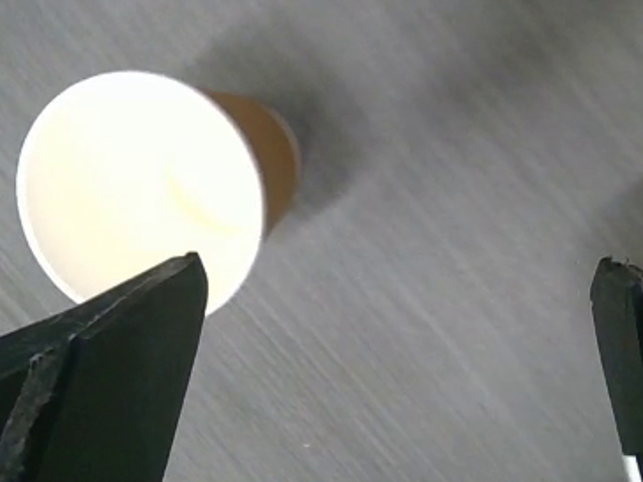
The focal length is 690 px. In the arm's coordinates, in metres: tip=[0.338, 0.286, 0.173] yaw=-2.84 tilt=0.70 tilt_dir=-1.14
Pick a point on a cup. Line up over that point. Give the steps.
Cup: pixel (145, 168)
Going straight down, the gripper lands at: (444, 167)
Error right in the picture ≈ -0.113 m
Error up in the picture ≈ 0.005 m
Picture right, in the arm's axes = (cos(yaw), sin(yaw)) = (cos(-2.84), sin(-2.84)) = (-0.955, -0.297)
Picture up, in the arm's axes = (-sin(yaw), cos(yaw)) = (0.297, -0.955)
Move = error right × picture right + error up × picture up = -0.113 × (-0.955, -0.297) + 0.005 × (0.297, -0.955) = (0.109, 0.029) m
Target = tip + move = (0.338, 0.286) + (0.109, 0.029) = (0.447, 0.315) m
Distance to move = √(0.109² + 0.029²) = 0.113 m
Already lined up (within 0.02 m)? 0.113 ≥ 0.02, so no
